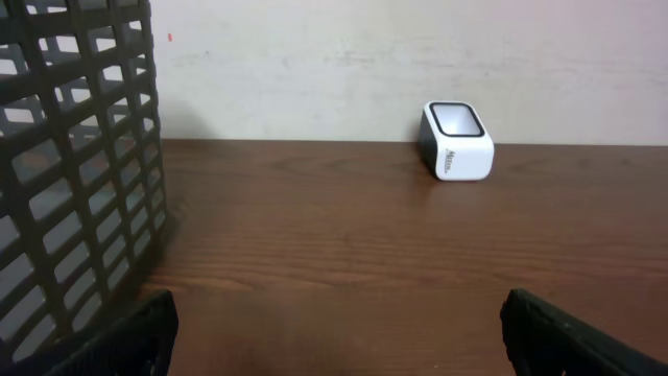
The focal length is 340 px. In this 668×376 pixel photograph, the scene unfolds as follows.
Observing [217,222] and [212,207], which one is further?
[212,207]

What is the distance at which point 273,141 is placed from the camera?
61.2cm

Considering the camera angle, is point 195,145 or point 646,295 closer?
point 646,295

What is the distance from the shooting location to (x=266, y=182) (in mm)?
489

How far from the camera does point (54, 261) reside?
18.8cm

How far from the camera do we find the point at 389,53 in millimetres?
560

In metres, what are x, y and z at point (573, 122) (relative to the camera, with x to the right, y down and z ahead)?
(0.456, -0.127, 0.648)

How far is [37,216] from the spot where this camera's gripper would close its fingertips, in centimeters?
17.1

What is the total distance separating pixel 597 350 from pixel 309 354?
0.236m

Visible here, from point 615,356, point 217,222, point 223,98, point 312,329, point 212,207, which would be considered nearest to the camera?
point 615,356

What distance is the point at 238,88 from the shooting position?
1.868 feet

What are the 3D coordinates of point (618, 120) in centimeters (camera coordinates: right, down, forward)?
(54.9, -13.3, 65.4)

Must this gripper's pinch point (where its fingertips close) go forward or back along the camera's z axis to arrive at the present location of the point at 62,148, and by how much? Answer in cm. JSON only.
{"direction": "forward", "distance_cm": 8.6}

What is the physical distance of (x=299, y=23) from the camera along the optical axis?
527 millimetres

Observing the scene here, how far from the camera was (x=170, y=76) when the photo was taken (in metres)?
0.553

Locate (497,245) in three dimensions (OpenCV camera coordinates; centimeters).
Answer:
(18.4, 6.6, 38.8)

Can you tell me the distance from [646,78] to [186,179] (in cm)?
81.5

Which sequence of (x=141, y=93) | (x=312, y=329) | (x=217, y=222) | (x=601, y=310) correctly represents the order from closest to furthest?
(x=141, y=93) < (x=312, y=329) < (x=601, y=310) < (x=217, y=222)

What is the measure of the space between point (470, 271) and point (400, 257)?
0.238 ft

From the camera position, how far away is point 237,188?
0.471 meters

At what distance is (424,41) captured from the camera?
21.79 inches

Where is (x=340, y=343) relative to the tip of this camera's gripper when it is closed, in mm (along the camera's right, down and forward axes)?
(4, 91, 179)

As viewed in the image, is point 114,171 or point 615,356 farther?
point 114,171

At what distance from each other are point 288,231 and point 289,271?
0.063 meters

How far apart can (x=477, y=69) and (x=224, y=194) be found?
0.465 metres

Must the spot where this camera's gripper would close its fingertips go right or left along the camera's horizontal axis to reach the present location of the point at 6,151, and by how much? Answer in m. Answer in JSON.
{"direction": "left", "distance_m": 0.146}

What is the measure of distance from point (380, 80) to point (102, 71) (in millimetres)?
442
